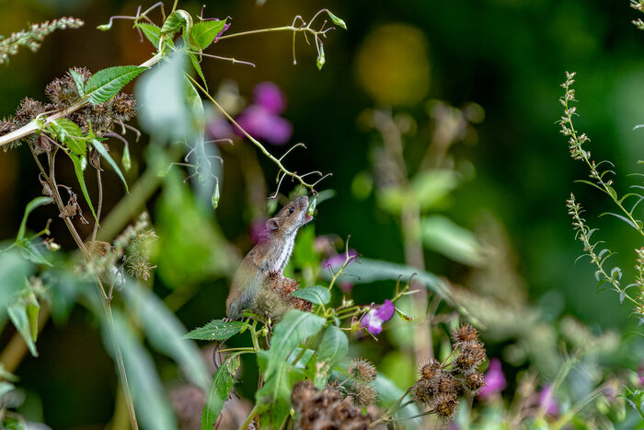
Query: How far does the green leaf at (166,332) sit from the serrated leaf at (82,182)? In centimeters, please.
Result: ~9.4 centimeters
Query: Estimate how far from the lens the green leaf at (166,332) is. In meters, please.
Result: ~0.523 meters
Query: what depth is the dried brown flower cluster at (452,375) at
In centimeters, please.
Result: ~58.2 centimeters
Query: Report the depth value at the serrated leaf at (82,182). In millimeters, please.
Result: ~543 millimeters
